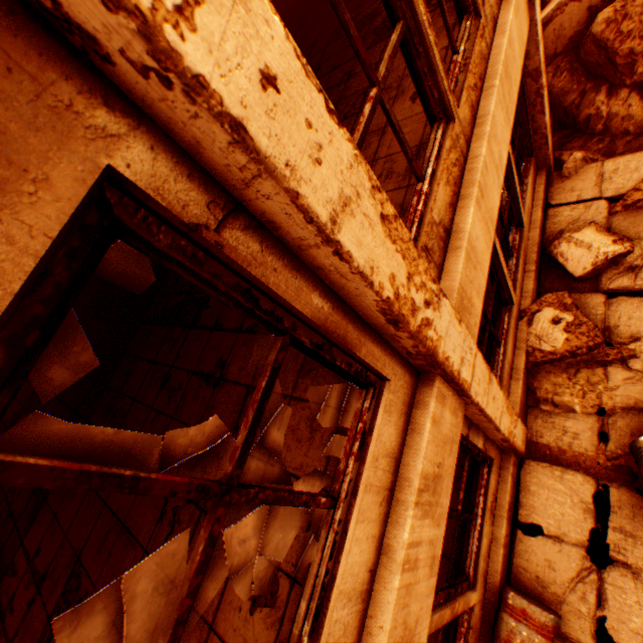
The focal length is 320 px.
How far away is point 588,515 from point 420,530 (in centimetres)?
335

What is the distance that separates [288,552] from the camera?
2.18 meters

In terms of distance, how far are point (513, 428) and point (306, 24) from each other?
10.0m

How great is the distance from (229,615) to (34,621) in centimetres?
300

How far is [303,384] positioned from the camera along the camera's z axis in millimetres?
2781

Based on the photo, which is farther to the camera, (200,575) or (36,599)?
(36,599)

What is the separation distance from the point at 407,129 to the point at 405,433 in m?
3.29

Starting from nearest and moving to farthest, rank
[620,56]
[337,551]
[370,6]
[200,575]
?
[200,575]
[337,551]
[620,56]
[370,6]

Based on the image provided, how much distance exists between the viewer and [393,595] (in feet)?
5.55

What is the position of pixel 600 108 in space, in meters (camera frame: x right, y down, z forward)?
(4.76, -3.64, 5.48)

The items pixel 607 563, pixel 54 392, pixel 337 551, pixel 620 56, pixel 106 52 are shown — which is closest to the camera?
pixel 106 52

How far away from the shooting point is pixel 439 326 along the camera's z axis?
185 cm

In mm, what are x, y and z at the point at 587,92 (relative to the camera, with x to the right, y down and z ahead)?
(4617, -3971, 5586)

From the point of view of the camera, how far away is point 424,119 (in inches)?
138

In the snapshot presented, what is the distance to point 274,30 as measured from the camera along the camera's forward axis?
2.82ft

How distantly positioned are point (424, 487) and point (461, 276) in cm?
145

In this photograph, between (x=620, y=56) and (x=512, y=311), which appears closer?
(x=512, y=311)

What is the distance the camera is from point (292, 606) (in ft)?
6.60

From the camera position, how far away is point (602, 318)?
15.1ft

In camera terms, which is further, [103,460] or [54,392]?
[54,392]

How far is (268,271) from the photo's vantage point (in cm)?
113

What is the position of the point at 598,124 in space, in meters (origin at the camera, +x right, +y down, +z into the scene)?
(4.84, -3.45, 5.62)

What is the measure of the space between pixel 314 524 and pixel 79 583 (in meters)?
3.01
